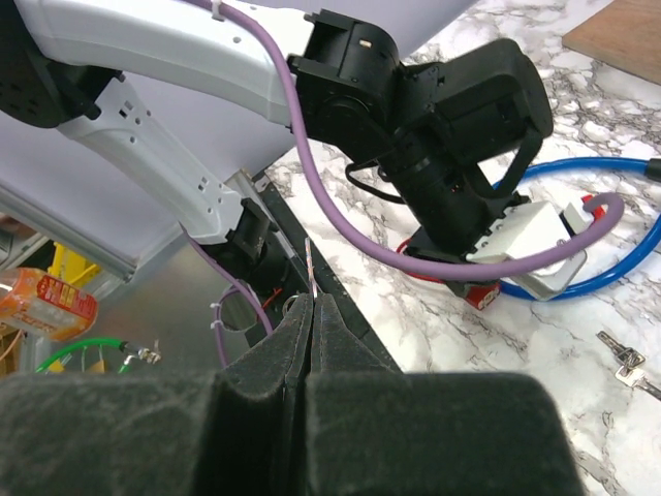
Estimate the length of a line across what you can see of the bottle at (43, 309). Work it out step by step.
Real size: about 10.2 cm
Edge pixels: (35, 333), (54, 277)
Size in the image = sqrt((54 - 35)^2 + (333 - 277)^2) = 59 px
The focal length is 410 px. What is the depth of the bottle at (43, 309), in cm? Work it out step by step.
Depth = focal length * real size / size in the image = 410 * 10.2 / 59 = 70.9 cm
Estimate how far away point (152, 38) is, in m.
0.256
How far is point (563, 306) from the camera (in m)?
0.408
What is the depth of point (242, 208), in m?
0.494
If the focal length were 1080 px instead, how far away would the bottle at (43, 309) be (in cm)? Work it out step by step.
Depth = focal length * real size / size in the image = 1080 * 10.2 / 59 = 186.7 cm
